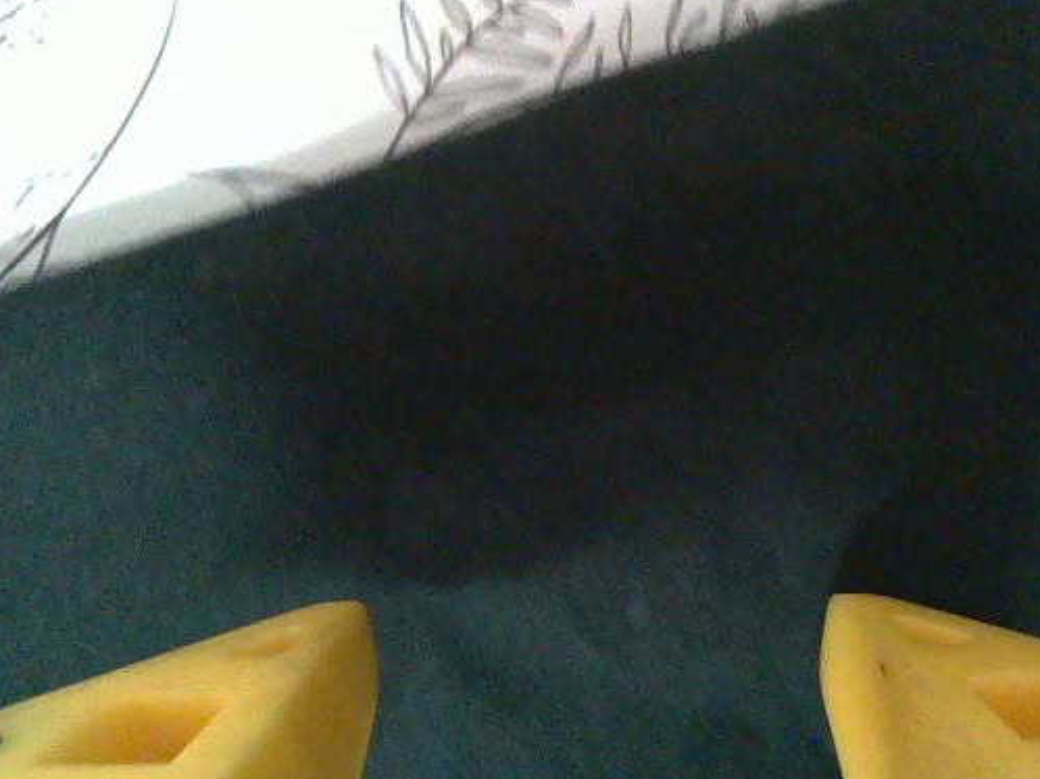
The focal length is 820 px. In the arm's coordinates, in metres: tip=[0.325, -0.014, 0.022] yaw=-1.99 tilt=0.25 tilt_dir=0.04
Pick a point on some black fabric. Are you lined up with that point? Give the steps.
Black fabric: at (605, 432)
Where the gripper would land: (602, 619)
Error right in the image ≈ 0.001 m
Error up in the image ≈ 0.023 m
Image right, in the arm's axes = (cos(yaw), sin(yaw)) = (cos(-1.99), sin(-1.99)) = (-0.407, -0.913)
Image up, in the arm's axes = (-sin(yaw), cos(yaw)) = (0.913, -0.407)
Move = error right * image right + error up * image up = 0.001 * (-0.407, -0.913) + 0.023 * (0.913, -0.407) = (0.021, -0.010) m
New position = tip + move = (0.325, -0.014) + (0.021, -0.010) = (0.346, -0.024) m
Distance to move = sqrt(0.021^2 + (-0.010)^2) = 0.023 m
Lined up (within 0.02 m)? 0.023 >= 0.02, so no
